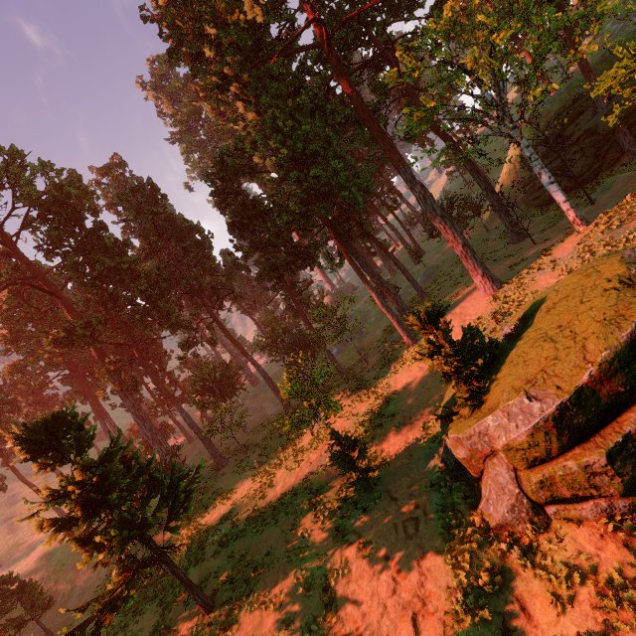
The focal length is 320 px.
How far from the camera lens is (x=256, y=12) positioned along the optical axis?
20781 millimetres

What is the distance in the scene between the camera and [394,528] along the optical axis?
40.5 feet

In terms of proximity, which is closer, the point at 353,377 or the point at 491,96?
the point at 491,96

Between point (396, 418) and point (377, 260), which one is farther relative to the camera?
point (377, 260)

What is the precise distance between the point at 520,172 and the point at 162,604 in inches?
1918

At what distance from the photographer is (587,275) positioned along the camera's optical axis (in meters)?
8.86

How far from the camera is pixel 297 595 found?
40.9ft

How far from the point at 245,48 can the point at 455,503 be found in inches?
1223

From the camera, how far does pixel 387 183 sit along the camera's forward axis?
2226 inches

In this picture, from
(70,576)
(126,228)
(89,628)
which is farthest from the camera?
(126,228)

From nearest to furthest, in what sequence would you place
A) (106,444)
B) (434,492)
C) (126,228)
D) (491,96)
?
(434,492)
(491,96)
(126,228)
(106,444)

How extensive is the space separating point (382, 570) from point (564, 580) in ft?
18.8

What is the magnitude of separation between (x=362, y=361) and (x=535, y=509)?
25.7m

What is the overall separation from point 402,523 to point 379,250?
40564mm

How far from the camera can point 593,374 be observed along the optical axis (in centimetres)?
709

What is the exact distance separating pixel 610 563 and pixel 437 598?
4.66 metres

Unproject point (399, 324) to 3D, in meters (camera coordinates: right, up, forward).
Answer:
(6.42, -0.51, 24.91)

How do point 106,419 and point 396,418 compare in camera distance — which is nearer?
point 396,418

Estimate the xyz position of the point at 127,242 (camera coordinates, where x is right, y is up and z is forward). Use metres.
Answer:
(-19.11, 7.54, 31.94)

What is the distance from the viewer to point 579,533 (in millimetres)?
8297

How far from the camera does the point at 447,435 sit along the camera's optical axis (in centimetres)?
1131

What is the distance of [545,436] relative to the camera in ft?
25.5

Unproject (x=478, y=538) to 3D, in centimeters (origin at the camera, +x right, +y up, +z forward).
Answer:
(506, -694, 1003)
